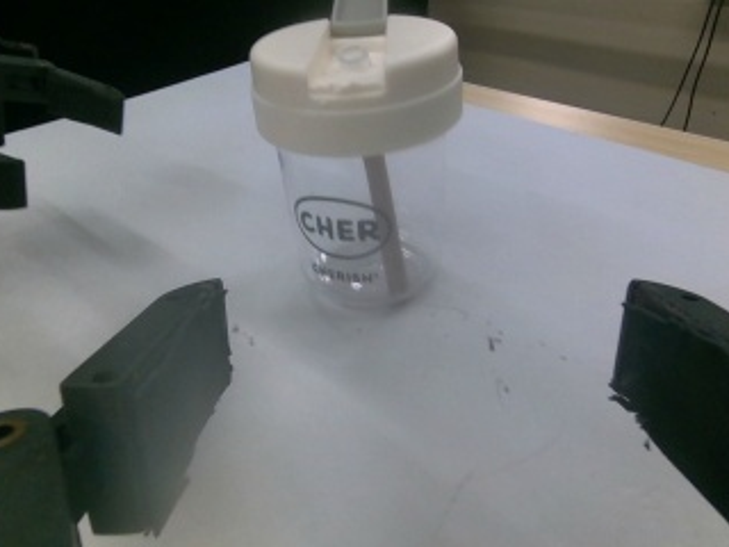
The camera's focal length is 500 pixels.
The spot at pixel column 233, row 468 is how far from the camera?

17.6 cm.

In this picture, how far from the camera is the spot at pixel column 652, row 128?

42.2 cm.

From where this photo was taken, how far away is the spot at pixel column 718, row 286?

23.1 cm.

